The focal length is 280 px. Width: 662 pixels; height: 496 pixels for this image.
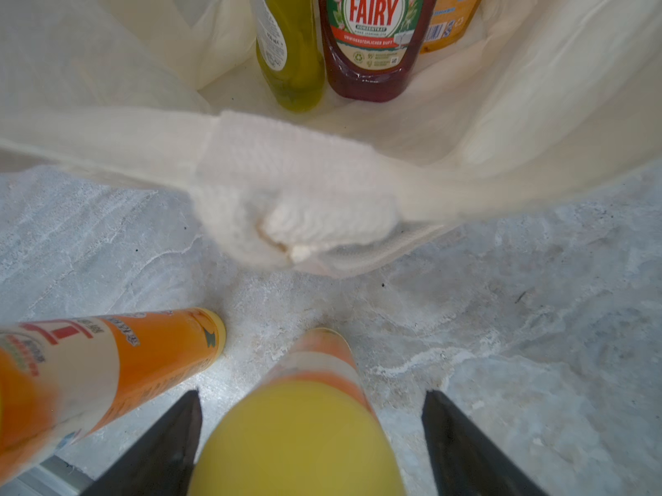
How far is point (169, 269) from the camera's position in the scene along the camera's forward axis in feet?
0.896

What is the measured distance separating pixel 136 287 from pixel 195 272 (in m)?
0.062

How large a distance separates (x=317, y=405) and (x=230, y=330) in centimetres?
21.4

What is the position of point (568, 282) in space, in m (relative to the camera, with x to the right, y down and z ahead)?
(0.216, 0.030, 0.265)

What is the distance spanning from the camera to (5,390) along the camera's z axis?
0.083m

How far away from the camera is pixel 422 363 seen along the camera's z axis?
0.840 ft

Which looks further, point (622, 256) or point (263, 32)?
point (622, 256)

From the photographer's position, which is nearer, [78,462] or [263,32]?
[263,32]

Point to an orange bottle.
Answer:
[295,433]

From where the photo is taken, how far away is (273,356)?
0.259 meters

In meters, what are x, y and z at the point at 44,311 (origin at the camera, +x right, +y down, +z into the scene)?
(-0.293, 0.061, 0.270)

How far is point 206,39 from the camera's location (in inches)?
10.40

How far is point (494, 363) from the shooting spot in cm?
25.5

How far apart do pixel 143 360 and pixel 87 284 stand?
0.195m

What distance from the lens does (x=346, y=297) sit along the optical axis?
0.871 feet

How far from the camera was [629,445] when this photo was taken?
9.65 inches

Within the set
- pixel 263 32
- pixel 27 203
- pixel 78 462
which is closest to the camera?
pixel 263 32

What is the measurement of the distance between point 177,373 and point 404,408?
189 millimetres
